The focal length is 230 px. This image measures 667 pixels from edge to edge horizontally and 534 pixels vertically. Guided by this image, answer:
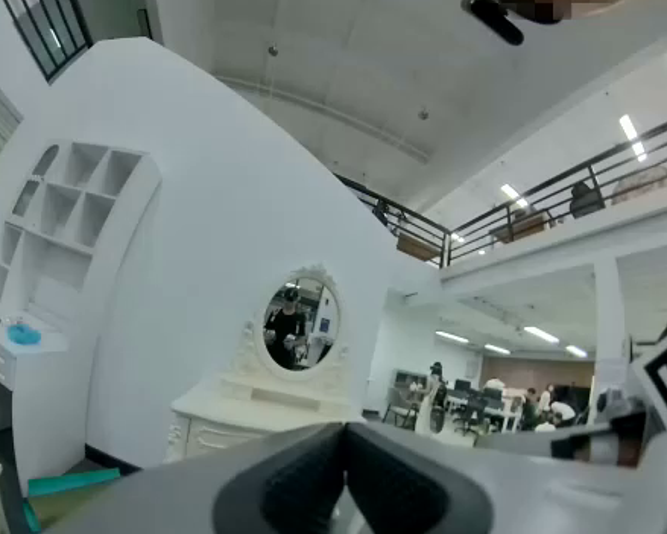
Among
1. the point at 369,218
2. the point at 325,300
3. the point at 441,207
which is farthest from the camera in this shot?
the point at 441,207

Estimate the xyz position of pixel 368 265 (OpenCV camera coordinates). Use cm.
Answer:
(23.8, -1.3, 156.0)

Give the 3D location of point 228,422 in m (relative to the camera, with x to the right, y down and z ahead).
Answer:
(-0.409, 0.578, 0.704)

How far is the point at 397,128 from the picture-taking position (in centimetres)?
466.5

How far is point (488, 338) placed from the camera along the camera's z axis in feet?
18.043

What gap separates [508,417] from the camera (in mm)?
3963

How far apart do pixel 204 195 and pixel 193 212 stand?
0.424ft

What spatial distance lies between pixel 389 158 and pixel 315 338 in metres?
5.177

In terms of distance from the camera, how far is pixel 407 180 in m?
5.673

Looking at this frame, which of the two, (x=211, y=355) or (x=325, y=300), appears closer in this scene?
(x=211, y=355)

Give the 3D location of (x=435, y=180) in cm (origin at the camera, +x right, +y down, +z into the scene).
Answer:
(229.7, -204.2, 499.0)

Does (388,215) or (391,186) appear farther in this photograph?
(391,186)

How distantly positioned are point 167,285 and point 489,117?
5381mm

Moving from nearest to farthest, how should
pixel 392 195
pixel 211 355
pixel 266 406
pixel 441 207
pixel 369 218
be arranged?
1. pixel 266 406
2. pixel 211 355
3. pixel 369 218
4. pixel 441 207
5. pixel 392 195

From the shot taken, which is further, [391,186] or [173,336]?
[391,186]

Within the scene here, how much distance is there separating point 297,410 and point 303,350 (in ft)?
1.140

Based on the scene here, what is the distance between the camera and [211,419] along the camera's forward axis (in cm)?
68.7

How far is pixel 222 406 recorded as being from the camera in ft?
2.704

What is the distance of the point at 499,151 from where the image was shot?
3537mm

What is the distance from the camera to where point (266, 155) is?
1.552 m

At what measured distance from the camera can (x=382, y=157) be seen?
17.439 ft

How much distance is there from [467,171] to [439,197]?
836 mm

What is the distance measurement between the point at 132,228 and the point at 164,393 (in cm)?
97.4
